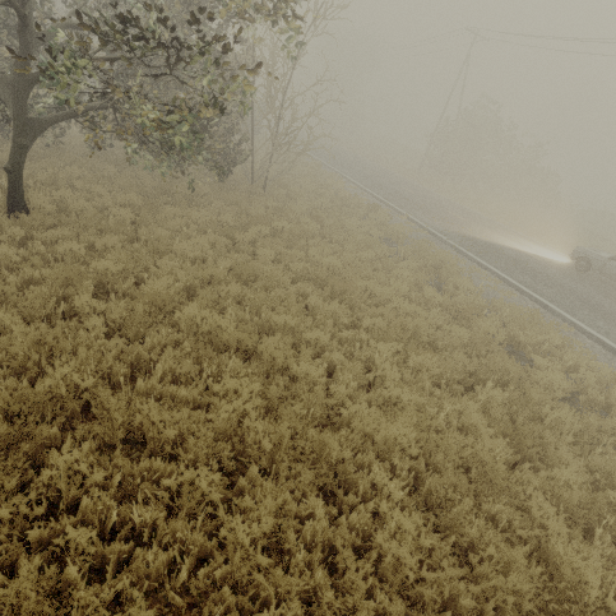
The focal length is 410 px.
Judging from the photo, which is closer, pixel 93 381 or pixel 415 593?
pixel 415 593

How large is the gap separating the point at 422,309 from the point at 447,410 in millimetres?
4266

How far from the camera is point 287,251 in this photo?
1082cm

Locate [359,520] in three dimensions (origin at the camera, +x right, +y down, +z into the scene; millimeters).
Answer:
(522, 2240, 4505)

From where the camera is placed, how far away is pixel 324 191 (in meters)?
17.8

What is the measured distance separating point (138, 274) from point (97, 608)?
19.8ft

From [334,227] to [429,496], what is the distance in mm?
9915

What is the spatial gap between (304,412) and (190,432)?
63.1 inches

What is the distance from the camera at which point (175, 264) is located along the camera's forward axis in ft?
28.5

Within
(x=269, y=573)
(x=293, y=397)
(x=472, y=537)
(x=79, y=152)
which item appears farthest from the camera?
(x=79, y=152)

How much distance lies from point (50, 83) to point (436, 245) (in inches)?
542

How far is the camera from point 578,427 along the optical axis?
6.86 meters

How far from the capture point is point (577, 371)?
9.20m

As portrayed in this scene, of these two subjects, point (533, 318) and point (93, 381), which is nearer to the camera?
point (93, 381)

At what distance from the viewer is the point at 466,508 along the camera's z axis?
15.5ft

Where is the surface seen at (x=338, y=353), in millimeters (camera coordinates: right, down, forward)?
(502, 767, 7095)

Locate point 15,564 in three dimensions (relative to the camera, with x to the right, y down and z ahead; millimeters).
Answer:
(-2414, 2106, 3321)

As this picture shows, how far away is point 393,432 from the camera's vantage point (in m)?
5.33

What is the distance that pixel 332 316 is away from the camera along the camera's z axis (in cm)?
820

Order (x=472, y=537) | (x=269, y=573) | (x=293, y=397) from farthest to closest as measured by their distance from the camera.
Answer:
(x=293, y=397)
(x=472, y=537)
(x=269, y=573)

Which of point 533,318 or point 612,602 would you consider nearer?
point 612,602
